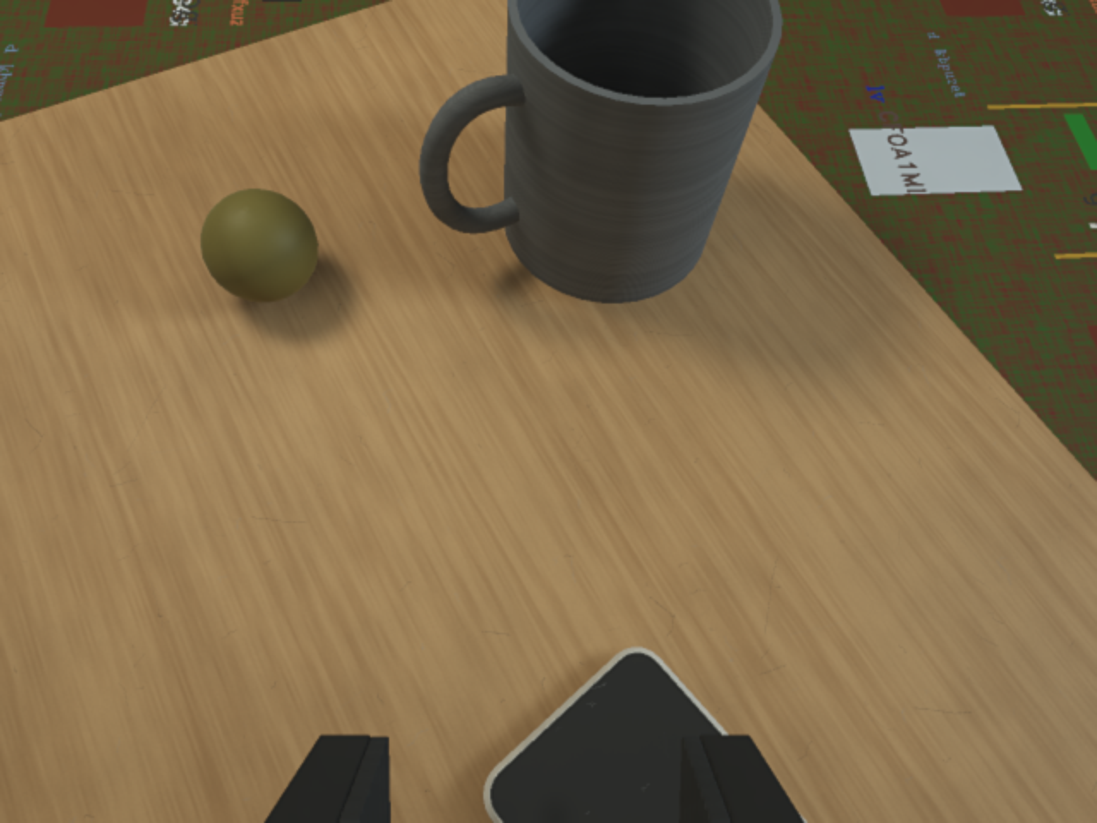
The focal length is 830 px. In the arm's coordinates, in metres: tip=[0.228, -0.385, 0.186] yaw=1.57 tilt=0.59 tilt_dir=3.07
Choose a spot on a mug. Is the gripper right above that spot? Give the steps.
Mug: at (604, 153)
Where the gripper would land: (511, 819)
Error right in the picture ≈ 0.025 m
Error up in the picture ≈ 0.193 m
Picture right, in the arm's axes = (cos(yaw), sin(yaw)) = (cos(1.57), sin(1.57)) = (0.001, 1.000)
Picture up, in the arm's axes = (-sin(yaw), cos(yaw)) = (-1.000, 0.001)
Move = error right × picture right + error up × picture up = 0.025 × (0.001, 1.000) + 0.193 × (-1.000, 0.001) = (-0.193, 0.025) m
New position = tip + move = (0.228, -0.385) + (-0.193, 0.025) = (0.035, -0.360) m
Length of the move = √((-0.193)² + 0.025²) = 0.195 m
Lined up (within 0.02 m)? 0.195 ≥ 0.02, so no
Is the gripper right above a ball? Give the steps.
Ball: at (259, 246)
Where the gripper would land: (511, 819)
Error right in the picture ≈ -0.095 m
Error up in the picture ≈ 0.185 m
Picture right, in the arm's axes = (cos(yaw), sin(yaw)) = (cos(1.57), sin(1.57)) = (0.001, 1.000)
Picture up, in the arm's axes = (-sin(yaw), cos(yaw)) = (-1.000, 0.001)
Move = error right × picture right + error up × picture up = -0.095 × (0.001, 1.000) + 0.185 × (-1.000, 0.001) = (-0.185, -0.095) m
New position = tip + move = (0.228, -0.385) + (-0.185, -0.095) = (0.043, -0.480) m
Length of the move = √((-0.185)² + (-0.095)²) = 0.208 m
Lined up (within 0.02 m)? 0.208 ≥ 0.02, so no
